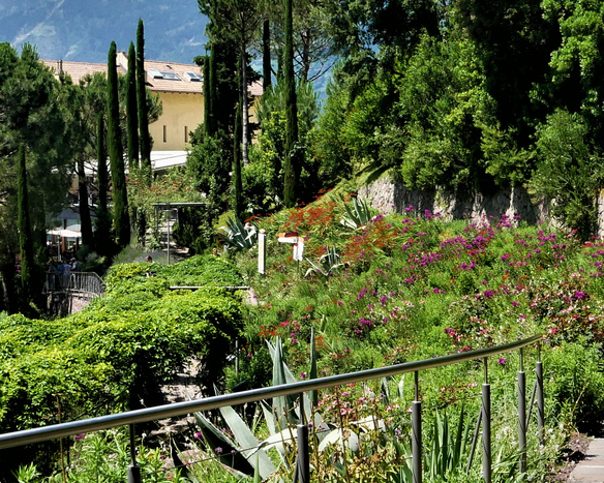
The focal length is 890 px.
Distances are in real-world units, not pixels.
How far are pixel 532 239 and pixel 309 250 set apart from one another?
7.92 meters

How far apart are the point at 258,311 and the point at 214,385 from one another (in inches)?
139

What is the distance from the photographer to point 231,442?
547 cm

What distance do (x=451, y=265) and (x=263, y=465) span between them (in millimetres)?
11244

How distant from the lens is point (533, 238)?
52.3ft

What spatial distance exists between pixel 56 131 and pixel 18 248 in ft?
18.2

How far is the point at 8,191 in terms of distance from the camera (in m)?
38.1

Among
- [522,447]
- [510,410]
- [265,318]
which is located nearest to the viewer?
[522,447]

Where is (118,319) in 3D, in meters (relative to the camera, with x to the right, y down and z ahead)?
(-2.68, 1.13, 13.43)

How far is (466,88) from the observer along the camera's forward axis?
27.8m

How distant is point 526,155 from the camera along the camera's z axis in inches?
978

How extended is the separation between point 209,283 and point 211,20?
34947 millimetres

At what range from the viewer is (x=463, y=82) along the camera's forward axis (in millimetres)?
27735

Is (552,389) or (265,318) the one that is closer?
(552,389)

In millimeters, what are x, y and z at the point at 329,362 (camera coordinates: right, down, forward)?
(429, 1806, 13489)

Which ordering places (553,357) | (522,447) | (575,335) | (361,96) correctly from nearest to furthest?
(522,447), (553,357), (575,335), (361,96)

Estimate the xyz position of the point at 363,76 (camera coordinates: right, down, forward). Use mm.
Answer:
(2611, -6963, 37054)

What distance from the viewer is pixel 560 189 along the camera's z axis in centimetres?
2202

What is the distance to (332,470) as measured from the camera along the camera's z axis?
501cm

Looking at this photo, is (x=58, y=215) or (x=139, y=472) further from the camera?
(x=58, y=215)

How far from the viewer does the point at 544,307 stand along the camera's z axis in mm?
11900

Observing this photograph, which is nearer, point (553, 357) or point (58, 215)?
point (553, 357)

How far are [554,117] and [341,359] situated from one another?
39.6ft
